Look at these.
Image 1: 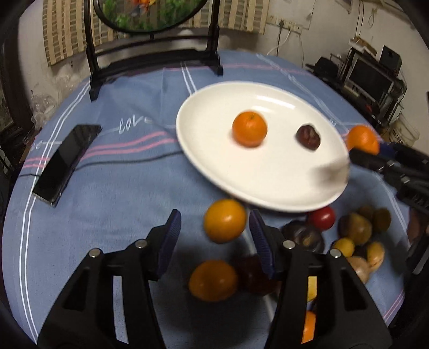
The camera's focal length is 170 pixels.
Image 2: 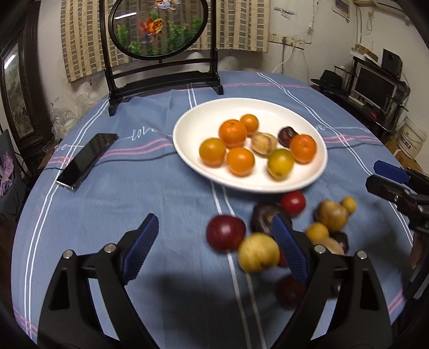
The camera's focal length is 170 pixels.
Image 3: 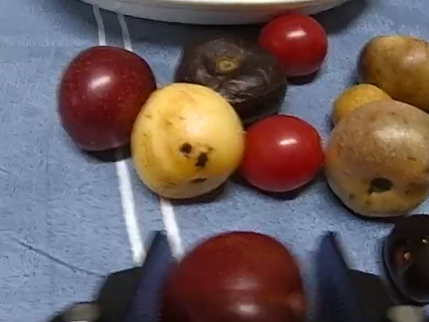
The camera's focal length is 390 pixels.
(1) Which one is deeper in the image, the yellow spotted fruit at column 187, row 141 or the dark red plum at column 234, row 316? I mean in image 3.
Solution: the yellow spotted fruit
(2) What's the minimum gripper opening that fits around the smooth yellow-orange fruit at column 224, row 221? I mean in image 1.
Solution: 3.8 cm
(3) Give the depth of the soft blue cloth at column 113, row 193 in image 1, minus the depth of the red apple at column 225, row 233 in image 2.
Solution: 2.2 cm
